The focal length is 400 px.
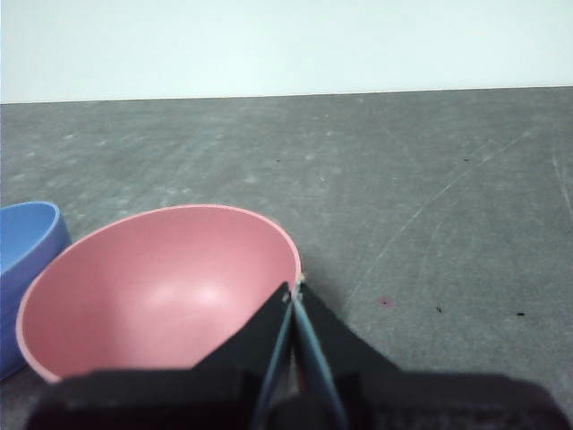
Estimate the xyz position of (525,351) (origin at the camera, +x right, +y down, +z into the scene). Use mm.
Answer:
(144, 86, 252)

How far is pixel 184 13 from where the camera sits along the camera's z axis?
730 mm

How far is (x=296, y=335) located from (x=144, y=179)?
0.440 metres

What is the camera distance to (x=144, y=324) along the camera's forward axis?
0.258m

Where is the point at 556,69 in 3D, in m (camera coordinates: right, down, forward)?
(0.438, -0.241, 0.675)

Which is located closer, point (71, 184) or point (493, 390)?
point (493, 390)

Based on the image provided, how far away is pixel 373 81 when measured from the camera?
73.7 centimetres

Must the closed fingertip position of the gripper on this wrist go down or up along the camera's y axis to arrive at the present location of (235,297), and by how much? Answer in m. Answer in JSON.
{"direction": "down", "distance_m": 0.030}

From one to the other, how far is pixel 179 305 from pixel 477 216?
27.6 cm

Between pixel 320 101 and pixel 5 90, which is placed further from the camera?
pixel 5 90

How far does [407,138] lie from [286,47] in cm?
31.8

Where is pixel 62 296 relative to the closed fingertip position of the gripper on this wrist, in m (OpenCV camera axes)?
(-0.126, 0.019, 0.088)

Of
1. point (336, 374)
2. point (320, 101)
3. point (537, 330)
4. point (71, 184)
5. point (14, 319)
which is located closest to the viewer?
point (336, 374)

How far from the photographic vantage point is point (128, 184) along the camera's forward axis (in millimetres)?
499

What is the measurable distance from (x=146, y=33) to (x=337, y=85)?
371 mm

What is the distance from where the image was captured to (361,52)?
714 millimetres

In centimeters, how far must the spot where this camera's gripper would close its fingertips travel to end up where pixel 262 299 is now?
12.0

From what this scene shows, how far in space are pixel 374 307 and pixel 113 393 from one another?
0.841ft

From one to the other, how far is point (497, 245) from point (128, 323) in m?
0.291

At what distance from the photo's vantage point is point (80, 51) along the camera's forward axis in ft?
2.631

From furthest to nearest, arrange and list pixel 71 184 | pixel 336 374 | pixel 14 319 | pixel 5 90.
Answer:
pixel 5 90 > pixel 71 184 > pixel 14 319 > pixel 336 374

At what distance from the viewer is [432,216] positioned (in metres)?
0.384

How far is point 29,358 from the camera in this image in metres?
0.154

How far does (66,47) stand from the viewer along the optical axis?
2.630 ft

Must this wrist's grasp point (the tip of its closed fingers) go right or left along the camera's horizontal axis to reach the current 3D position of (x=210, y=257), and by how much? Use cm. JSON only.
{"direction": "left", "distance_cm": 5.7}

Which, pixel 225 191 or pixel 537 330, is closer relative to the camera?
pixel 537 330

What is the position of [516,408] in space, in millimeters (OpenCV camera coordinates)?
(29, 26, 53)
